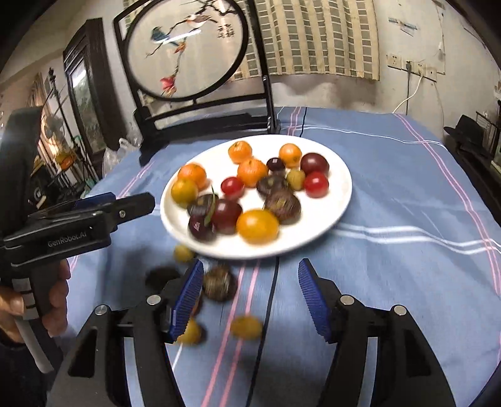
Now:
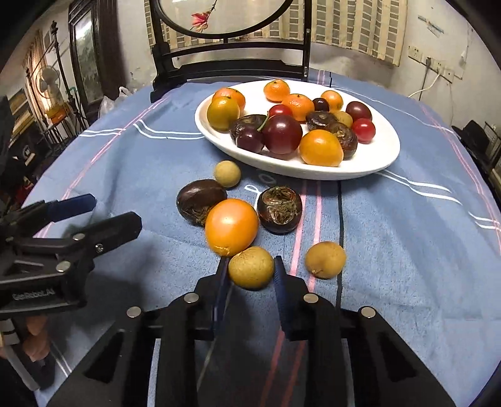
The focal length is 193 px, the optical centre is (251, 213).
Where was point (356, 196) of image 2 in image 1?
[294, 265]
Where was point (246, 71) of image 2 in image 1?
[219, 128]
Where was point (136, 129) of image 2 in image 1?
hidden
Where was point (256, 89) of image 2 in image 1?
[222, 153]
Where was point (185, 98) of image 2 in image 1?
[164, 167]
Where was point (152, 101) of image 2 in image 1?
[141, 165]
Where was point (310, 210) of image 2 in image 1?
[246, 284]
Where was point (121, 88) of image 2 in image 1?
[121, 140]
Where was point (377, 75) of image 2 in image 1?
[360, 95]
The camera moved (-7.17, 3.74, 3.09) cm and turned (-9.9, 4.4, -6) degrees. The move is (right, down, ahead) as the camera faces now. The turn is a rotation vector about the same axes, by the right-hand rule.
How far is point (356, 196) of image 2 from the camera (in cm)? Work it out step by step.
Same point in image 1: (294, 265)
Lens distortion: too large to triangulate
Estimated depth ≈ 15.6 cm
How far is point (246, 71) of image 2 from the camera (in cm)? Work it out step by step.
Same point in image 1: (219, 128)
Lens distortion: too large to triangulate
Estimated depth ≈ 33.3 cm
